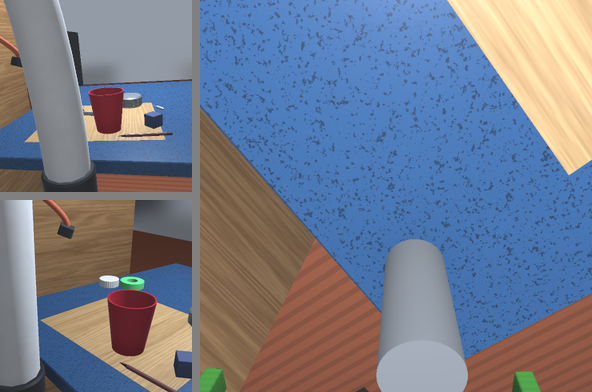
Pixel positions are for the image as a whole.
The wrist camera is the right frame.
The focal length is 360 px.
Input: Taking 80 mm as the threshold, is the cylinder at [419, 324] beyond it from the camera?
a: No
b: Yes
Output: b: Yes
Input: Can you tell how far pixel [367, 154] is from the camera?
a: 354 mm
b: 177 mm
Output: b: 177 mm
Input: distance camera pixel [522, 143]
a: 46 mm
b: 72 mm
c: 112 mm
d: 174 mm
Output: d: 174 mm
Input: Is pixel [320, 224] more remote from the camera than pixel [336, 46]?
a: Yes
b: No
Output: a: Yes
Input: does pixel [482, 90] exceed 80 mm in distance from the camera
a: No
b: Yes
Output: b: Yes
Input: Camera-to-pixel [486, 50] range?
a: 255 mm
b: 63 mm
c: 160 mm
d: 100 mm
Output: c: 160 mm
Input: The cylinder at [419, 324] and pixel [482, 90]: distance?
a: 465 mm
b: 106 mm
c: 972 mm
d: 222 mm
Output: b: 106 mm
